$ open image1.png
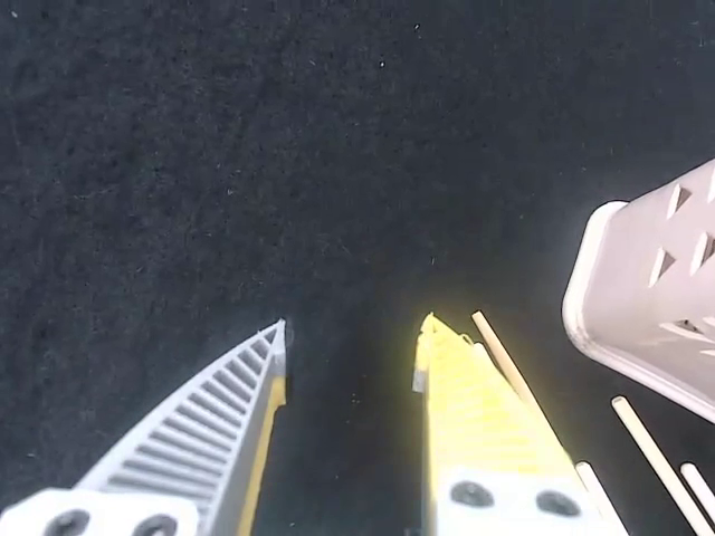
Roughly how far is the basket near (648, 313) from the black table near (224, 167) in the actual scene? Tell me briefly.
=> approx 15.3 centimeters
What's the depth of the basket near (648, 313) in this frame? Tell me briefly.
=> 16.3 centimeters, roughly.
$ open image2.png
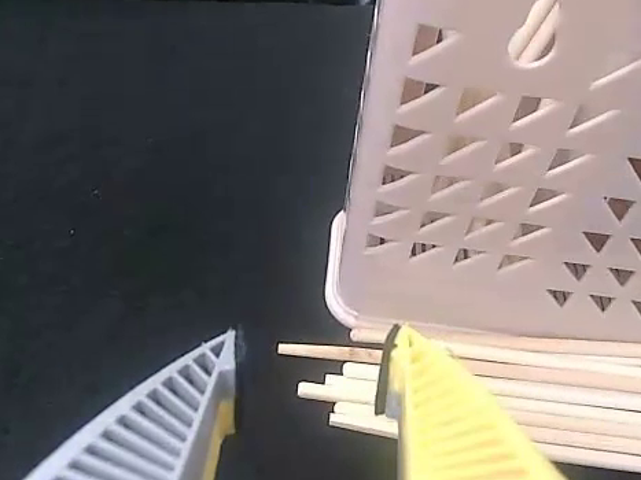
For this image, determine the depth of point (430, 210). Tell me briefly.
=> 20.0 centimeters from the camera.
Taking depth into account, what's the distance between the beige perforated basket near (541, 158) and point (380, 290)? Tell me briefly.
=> Looks like 8.2 centimeters.
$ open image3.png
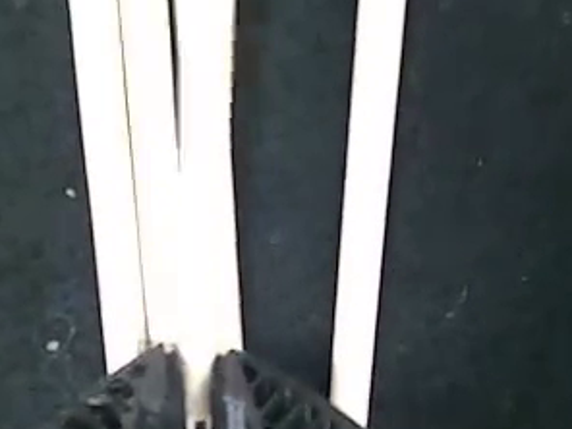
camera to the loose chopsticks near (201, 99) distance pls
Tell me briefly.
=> That's 11.7 centimeters.
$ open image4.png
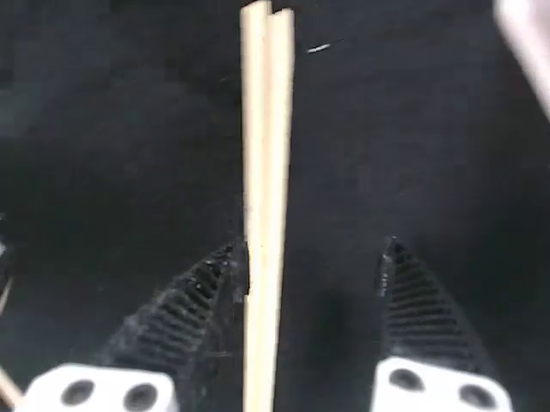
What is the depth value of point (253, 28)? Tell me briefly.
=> Roughly 14.6 centimeters from the viewpoint.
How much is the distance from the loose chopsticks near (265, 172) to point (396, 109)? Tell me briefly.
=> Somewhere around 5.6 centimeters.
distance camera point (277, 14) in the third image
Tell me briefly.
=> About 11.6 centimeters from the camera.
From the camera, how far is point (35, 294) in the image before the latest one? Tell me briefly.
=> Roughly 12.1 centimeters from the viewpoint.
